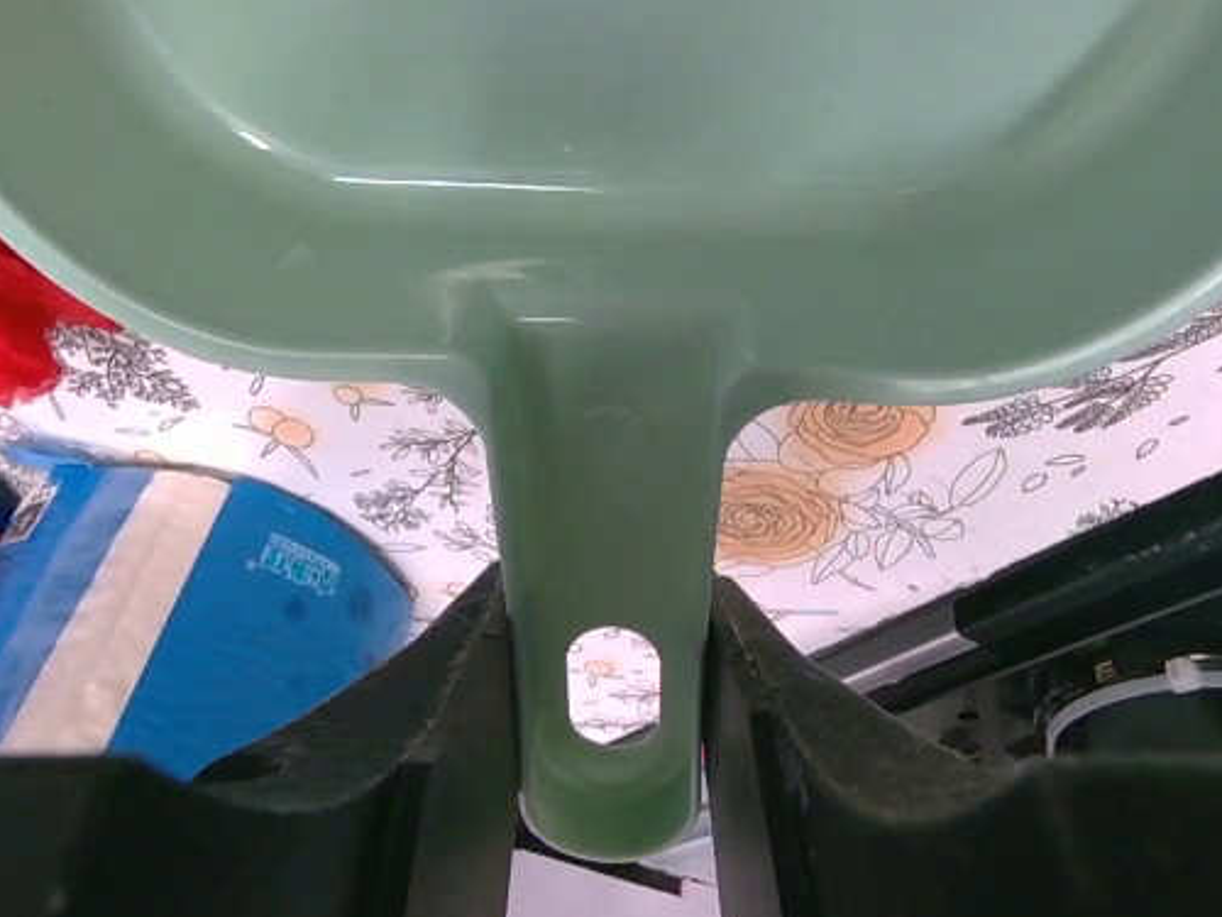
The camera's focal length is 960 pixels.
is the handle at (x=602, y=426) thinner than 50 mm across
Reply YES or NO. YES
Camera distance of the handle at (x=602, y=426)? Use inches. 4.3 in
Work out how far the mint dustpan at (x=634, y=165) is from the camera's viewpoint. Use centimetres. 12.1 cm
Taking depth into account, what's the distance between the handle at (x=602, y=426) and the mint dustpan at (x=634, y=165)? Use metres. 0.037 m
